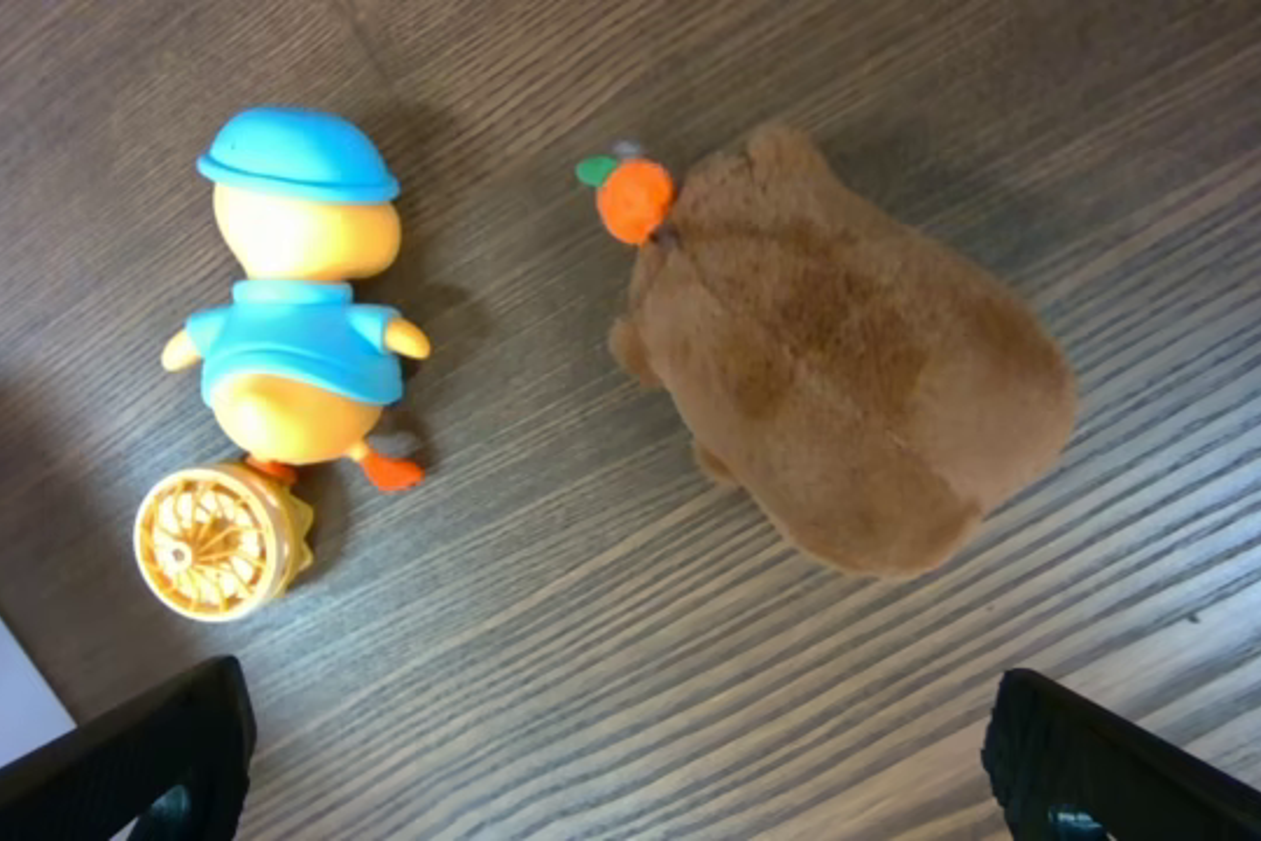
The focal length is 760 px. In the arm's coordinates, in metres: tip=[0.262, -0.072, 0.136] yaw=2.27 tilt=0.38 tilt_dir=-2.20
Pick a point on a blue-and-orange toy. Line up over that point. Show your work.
Blue-and-orange toy: pixel (300, 349)
Where the gripper would land: (679, 498)
Offset right in the image ≈ -0.104 m
Offset up in the image ≈ 0.047 m
Image right, in the arm's axes = (cos(yaw), sin(yaw)) = (cos(2.27), sin(2.27)) = (-0.644, 0.765)
Image up, in the arm's axes = (-sin(yaw), cos(yaw)) = (-0.765, -0.644)
Move = offset right × image right + offset up × image up = -0.104 × (-0.644, 0.765) + 0.047 × (-0.765, -0.644) = (0.031, -0.110) m
New position = tip + move = (0.262, -0.072) + (0.031, -0.110) = (0.293, -0.182) m
Distance to move = √(0.031² + (-0.110)²) = 0.114 m
Lined up before moving (within 0.02 m)? 0.114 ≥ 0.02, so no
